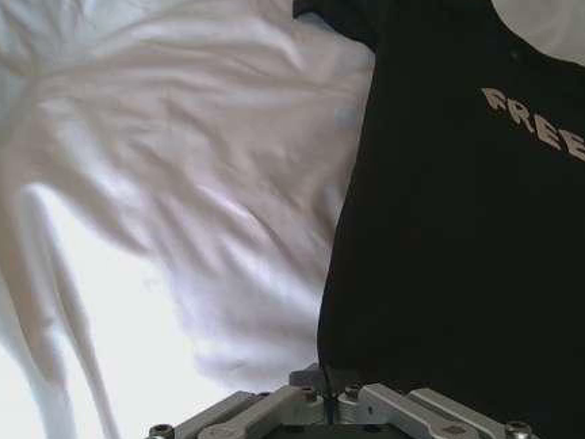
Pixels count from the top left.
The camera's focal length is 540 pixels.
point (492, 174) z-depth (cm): 46.3
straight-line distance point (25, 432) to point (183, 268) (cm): 11.9
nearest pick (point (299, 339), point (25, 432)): point (25, 432)
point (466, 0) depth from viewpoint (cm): 69.6
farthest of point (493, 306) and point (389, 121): point (389, 121)
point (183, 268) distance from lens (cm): 31.7
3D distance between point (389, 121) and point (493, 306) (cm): 17.6
